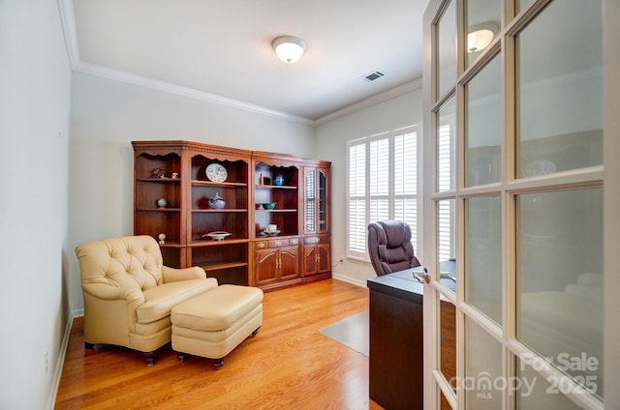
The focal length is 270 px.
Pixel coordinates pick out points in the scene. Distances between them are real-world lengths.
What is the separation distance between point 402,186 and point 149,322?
10.4 feet

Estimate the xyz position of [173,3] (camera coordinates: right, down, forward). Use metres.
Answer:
(-1.06, -1.57, 2.09)

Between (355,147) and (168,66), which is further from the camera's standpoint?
(355,147)

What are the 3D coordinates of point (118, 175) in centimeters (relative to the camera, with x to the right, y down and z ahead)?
(-231, -36, 324)

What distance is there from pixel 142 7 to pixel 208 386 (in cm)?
292

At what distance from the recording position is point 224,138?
13.3 feet

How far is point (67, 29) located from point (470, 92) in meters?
3.19

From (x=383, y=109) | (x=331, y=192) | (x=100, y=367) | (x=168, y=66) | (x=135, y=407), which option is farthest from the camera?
(x=331, y=192)

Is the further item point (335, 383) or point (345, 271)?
point (345, 271)

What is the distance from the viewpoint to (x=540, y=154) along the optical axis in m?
0.60

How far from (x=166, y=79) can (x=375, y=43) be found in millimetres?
2550

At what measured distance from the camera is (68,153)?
2.82 meters

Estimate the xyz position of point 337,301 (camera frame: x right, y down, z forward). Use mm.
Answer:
(365, 1274, 3555)

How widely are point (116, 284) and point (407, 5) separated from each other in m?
3.40

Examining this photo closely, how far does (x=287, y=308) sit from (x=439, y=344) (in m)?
2.44

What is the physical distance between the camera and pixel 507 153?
0.67 meters

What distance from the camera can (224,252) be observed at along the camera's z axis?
3965 mm

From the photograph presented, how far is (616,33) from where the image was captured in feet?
1.36

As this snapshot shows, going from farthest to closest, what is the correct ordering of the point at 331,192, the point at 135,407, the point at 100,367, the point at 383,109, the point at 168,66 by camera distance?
the point at 331,192, the point at 383,109, the point at 168,66, the point at 100,367, the point at 135,407

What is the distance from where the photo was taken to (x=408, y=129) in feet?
11.7

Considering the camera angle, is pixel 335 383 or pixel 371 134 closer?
pixel 335 383

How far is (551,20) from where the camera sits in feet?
1.88

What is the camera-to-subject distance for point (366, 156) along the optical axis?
13.6 feet
